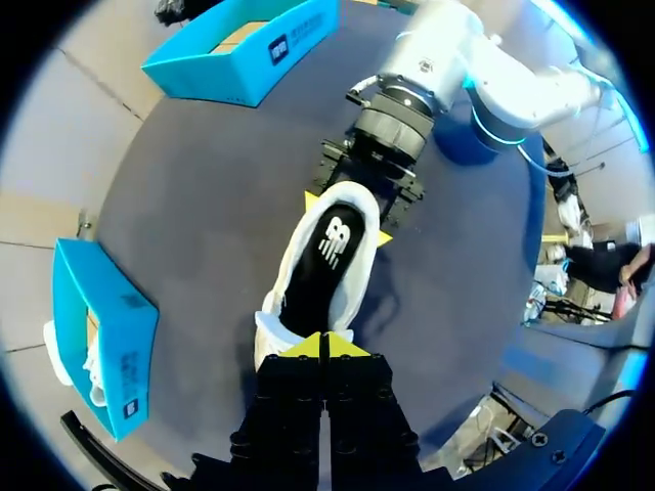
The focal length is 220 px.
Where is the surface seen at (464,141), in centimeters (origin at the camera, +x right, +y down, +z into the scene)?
(26.2, -20.6, 31.1)

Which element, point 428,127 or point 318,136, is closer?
point 428,127

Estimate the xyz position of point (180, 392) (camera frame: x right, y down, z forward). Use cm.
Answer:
(-28.7, 28.1, 28.6)

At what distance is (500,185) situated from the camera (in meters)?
0.30

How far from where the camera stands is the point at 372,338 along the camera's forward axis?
29.3cm

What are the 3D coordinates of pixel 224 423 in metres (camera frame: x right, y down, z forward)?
(-0.195, 0.335, 0.282)

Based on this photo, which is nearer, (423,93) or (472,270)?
(423,93)

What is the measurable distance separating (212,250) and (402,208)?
0.912 ft

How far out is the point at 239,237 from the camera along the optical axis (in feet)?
1.00

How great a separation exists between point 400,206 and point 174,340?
16.57 inches

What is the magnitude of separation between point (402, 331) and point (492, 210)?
0.27m

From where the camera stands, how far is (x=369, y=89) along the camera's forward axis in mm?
320

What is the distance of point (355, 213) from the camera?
0.870 ft

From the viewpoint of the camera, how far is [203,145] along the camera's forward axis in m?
0.32

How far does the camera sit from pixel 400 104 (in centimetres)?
17.2

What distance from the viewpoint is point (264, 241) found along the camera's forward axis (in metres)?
0.30

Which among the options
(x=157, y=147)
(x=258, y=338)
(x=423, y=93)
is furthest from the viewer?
(x=157, y=147)

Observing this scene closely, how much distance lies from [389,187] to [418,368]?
0.950ft

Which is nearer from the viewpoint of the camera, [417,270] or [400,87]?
[400,87]

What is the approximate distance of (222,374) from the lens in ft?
0.95

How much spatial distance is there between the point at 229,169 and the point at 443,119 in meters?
0.40

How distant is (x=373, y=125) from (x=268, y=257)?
222 mm

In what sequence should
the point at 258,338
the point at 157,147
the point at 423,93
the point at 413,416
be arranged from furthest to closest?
the point at 157,147, the point at 413,416, the point at 258,338, the point at 423,93
